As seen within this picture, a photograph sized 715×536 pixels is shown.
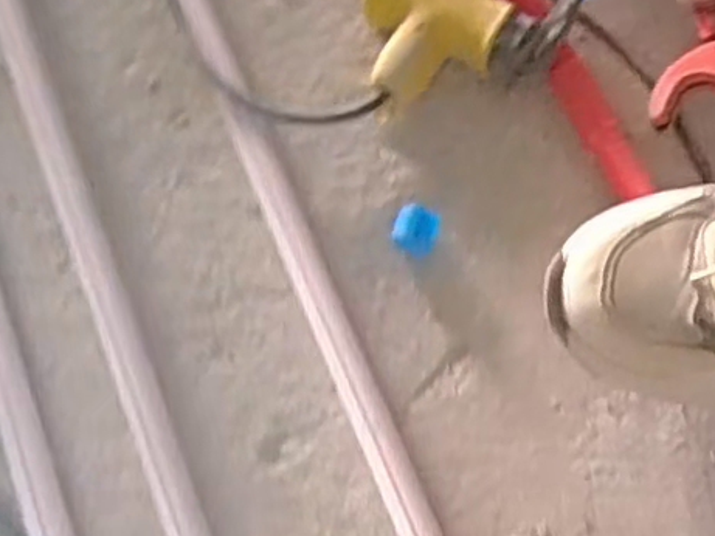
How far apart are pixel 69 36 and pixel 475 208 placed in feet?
0.880

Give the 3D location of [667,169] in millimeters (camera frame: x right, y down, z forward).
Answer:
(184, -58, 565)

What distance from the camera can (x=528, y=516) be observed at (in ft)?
1.581

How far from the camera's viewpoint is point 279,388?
516 mm

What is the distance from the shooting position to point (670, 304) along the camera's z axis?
0.447m

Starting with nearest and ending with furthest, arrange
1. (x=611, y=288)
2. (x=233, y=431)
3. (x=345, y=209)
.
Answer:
1. (x=611, y=288)
2. (x=233, y=431)
3. (x=345, y=209)

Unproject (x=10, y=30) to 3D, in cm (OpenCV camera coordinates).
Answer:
(-20.3, -13.9, 58.4)

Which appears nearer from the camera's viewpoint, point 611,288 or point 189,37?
point 611,288

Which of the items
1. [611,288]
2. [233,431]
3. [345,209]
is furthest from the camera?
[345,209]

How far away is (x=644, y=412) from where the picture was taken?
506 millimetres

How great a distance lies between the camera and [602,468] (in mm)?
492

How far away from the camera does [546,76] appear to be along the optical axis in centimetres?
58.1

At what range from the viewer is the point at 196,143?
582mm

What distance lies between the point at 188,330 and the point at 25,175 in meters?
0.140

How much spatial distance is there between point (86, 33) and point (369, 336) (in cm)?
26.3

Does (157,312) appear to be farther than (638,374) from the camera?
Yes

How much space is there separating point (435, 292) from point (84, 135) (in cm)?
22.1

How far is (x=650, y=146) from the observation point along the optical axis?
564 millimetres

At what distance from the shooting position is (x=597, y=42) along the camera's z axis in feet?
1.959

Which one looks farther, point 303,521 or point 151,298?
point 151,298

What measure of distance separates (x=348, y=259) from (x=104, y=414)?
155 millimetres

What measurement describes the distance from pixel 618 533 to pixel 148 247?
0.297m

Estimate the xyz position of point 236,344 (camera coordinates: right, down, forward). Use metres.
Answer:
(-0.065, 0.042, 0.527)
